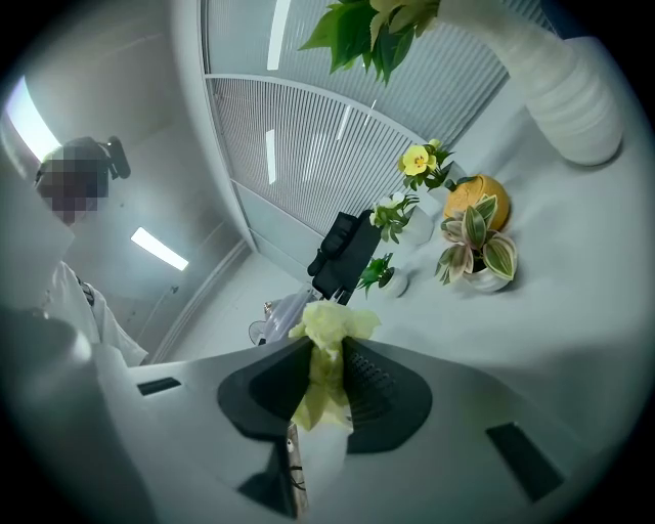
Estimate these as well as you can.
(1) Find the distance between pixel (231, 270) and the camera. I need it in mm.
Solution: Around 3378 mm.
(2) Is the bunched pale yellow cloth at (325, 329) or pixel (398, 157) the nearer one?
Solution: The bunched pale yellow cloth at (325, 329).
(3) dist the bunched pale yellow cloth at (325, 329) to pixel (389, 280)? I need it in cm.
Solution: Around 22.2 cm.
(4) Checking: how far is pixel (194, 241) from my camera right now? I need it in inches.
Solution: Around 92.1 in.
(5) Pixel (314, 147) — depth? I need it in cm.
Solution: Around 79.4 cm.
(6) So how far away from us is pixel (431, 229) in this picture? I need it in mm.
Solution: Around 312 mm.
